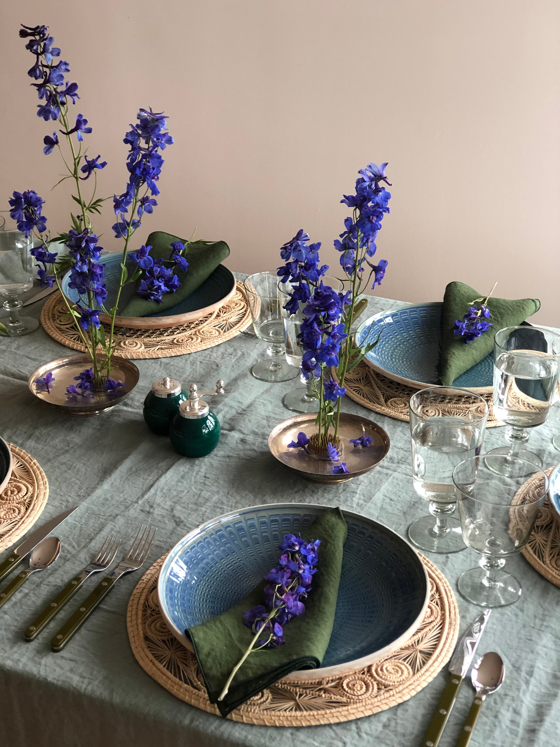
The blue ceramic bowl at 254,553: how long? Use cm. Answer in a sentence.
At full length, the blue ceramic bowl at 254,553 measures close to 27.9 cm.

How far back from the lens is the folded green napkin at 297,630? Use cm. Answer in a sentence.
The depth of the folded green napkin at 297,630 is 108.0 cm.

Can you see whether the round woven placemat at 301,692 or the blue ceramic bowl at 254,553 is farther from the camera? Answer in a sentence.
Of the two, the round woven placemat at 301,692 and the blue ceramic bowl at 254,553, the farther is the blue ceramic bowl.

